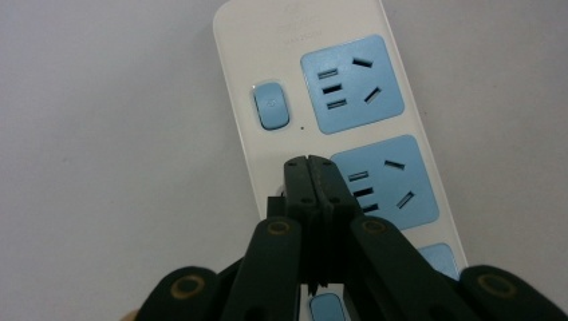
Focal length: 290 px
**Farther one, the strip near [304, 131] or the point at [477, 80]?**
The point at [477, 80] is further away.

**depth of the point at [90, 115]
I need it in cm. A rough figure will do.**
Maybe 15 centimetres.

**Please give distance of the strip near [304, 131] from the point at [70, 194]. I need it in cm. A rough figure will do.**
Roughly 13 centimetres in a straight line.

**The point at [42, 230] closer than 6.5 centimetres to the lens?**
No.

